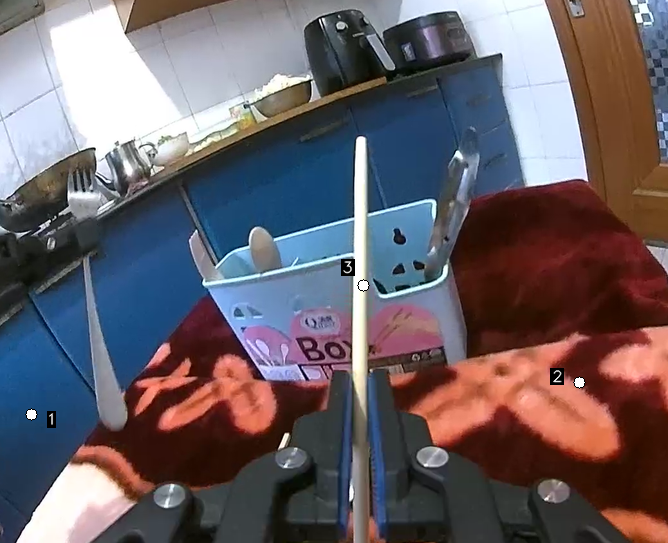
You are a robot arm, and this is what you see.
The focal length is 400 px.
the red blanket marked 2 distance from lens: 204 mm
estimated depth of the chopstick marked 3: 133 mm
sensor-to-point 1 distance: 593 mm
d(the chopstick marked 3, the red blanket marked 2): 172 mm
